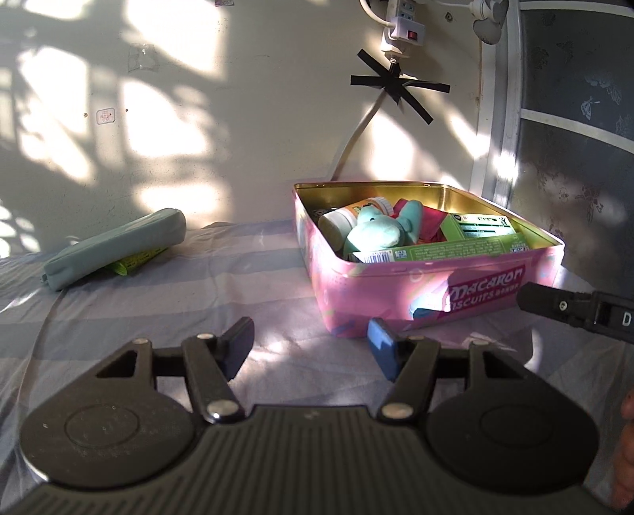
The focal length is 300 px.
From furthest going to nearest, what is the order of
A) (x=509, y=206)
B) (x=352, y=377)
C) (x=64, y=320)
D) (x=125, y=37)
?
(x=509, y=206) → (x=125, y=37) → (x=64, y=320) → (x=352, y=377)

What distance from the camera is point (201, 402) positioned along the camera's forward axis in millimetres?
61

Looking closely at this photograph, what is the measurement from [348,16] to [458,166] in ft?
1.339

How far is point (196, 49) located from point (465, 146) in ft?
1.928

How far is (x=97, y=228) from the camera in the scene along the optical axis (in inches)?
16.81

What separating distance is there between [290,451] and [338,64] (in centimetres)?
53.0

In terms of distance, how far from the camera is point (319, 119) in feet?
1.536

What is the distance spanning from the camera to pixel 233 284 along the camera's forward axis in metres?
0.319

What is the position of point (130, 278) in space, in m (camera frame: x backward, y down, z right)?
(-0.322, 0.030, -0.224)

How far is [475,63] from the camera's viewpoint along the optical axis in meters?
0.491

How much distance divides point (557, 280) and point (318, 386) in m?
0.374

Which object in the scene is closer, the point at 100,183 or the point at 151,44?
the point at 151,44

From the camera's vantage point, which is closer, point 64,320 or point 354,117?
point 64,320

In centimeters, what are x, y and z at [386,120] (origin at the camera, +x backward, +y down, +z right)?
(-50.2, -25.2, 14.4)

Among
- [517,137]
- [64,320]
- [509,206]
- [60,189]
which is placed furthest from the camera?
[509,206]

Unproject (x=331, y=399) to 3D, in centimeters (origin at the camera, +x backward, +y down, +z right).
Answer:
(-18.9, 10.1, 1.5)

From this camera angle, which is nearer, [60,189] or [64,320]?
[64,320]

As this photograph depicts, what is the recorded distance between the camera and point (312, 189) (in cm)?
49.0

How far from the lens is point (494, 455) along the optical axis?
0.130ft

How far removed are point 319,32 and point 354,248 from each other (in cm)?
37.5

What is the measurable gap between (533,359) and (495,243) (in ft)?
0.403

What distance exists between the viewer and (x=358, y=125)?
491mm

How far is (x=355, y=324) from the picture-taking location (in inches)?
9.34
